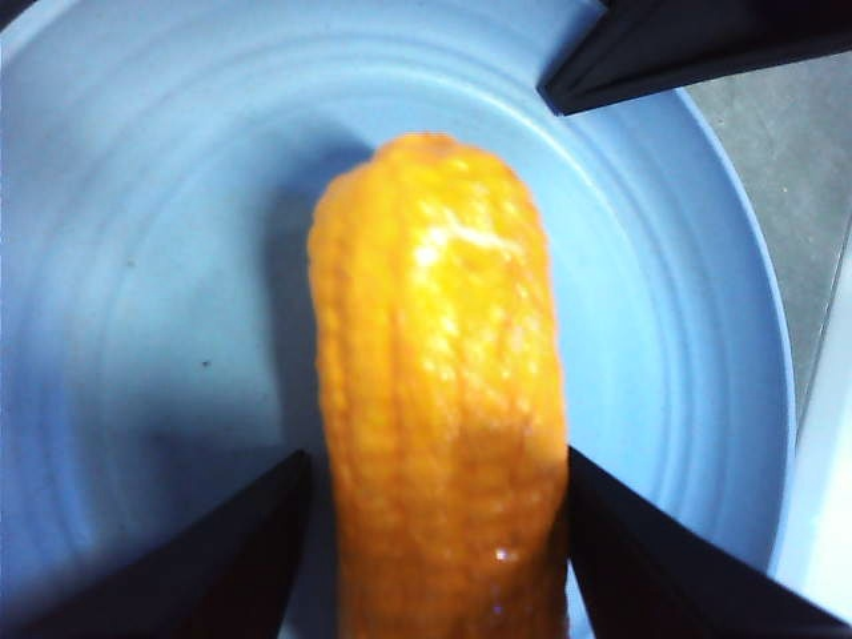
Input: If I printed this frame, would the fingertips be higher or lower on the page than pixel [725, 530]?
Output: Higher
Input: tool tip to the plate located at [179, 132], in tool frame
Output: Left: 53 millimetres, up: 63 millimetres and forward: 24 millimetres
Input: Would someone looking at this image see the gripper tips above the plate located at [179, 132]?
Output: No
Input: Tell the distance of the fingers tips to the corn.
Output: About 30 millimetres
